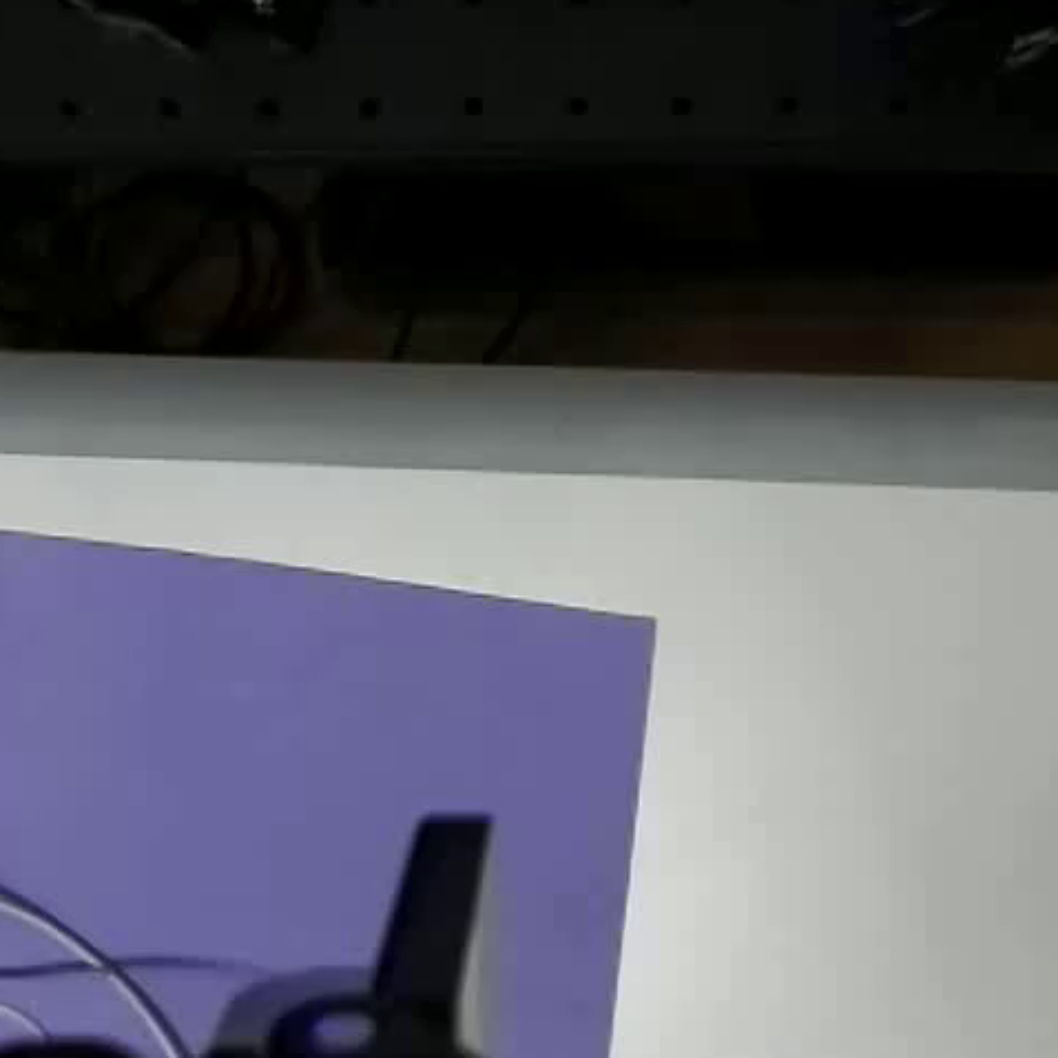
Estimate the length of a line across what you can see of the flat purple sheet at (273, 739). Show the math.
Real span ≈ 15.1 cm
Edge pixels: (245, 985), (293, 568)
Span in pixels = √((293 - 245)² + (985 - 568)²) = 420 px
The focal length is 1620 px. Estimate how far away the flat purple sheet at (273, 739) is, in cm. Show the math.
Distance from the camera = focal length × real span / span in pixels = 1620 × 15.1 / 420 = 58.2 cm
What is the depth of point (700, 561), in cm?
54.4
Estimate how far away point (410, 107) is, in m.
0.486
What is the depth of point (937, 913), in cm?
55.3
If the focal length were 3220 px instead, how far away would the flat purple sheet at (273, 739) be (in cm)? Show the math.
Distance from the camera = focal length × real span / span in pixels = 3220 × 15.1 / 420 = 115.8 cm
